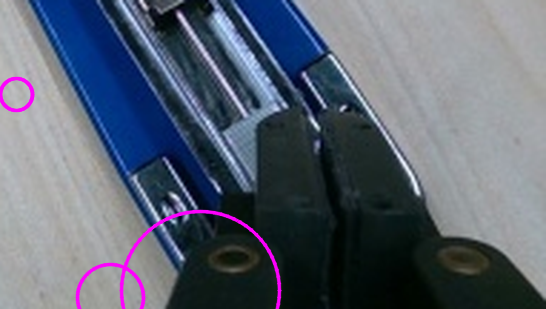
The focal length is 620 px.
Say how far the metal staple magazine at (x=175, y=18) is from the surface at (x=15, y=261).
Straight-line distance, the metal staple magazine at (x=175, y=18) to the surface at (x=15, y=261): 68 mm.
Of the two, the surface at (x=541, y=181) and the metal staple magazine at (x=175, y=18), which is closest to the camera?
Between the surface at (x=541, y=181) and the metal staple magazine at (x=175, y=18), the one more in the foreground is the metal staple magazine at (x=175, y=18).
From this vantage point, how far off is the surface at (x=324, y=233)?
The distance between the lens and the surface at (x=324, y=233) is 78 mm.
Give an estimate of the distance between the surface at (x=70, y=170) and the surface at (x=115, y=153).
The distance separating the surface at (x=70, y=170) and the surface at (x=115, y=153) is roughly 19 mm.
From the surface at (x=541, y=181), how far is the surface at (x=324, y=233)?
From the surface at (x=541, y=181) to the surface at (x=324, y=233) it is 98 mm.
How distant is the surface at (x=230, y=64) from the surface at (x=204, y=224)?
The real-world distance between the surface at (x=204, y=224) and the surface at (x=230, y=64) is approximately 34 mm.
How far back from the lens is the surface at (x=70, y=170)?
In camera coordinates, the surface at (x=70, y=170) has a depth of 147 mm.
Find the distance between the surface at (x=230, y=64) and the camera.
The camera is separated from the surface at (x=230, y=64) by 129 mm.
